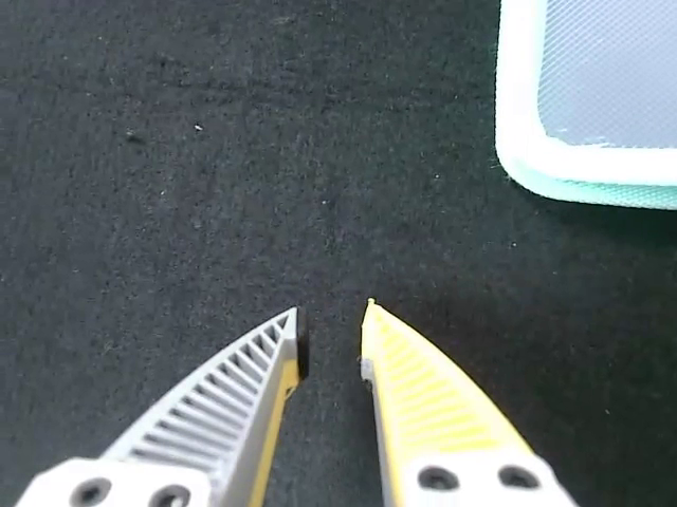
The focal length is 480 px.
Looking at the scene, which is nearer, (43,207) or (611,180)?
(611,180)

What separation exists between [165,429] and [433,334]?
0.299 ft

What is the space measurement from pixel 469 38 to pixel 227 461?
164 mm

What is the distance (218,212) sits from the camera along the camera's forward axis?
0.578 ft

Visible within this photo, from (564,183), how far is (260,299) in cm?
10.3

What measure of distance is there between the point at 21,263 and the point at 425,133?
0.159 m

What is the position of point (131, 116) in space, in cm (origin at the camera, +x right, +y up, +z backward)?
(-7.8, 5.3, -19.2)

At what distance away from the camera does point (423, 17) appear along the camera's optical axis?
18.3cm

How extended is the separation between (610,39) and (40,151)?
219 millimetres

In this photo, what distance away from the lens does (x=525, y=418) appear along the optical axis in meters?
0.144

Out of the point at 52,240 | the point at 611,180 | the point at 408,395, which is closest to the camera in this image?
the point at 408,395

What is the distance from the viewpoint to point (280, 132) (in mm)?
180

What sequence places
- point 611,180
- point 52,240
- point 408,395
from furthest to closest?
point 52,240, point 611,180, point 408,395

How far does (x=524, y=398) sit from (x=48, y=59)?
0.746ft

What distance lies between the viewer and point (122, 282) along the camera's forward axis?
17.6 centimetres

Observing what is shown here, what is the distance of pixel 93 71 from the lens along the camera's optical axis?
20.1cm

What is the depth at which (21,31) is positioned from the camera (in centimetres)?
21.4

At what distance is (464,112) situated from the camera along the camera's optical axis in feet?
0.559

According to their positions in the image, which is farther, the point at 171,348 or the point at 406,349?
the point at 171,348

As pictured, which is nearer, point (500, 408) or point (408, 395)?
point (408, 395)

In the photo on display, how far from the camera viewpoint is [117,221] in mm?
182

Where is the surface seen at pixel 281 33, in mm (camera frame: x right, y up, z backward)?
(-18, 85, -191)

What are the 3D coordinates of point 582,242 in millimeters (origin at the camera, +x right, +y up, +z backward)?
(81, 2, -153)
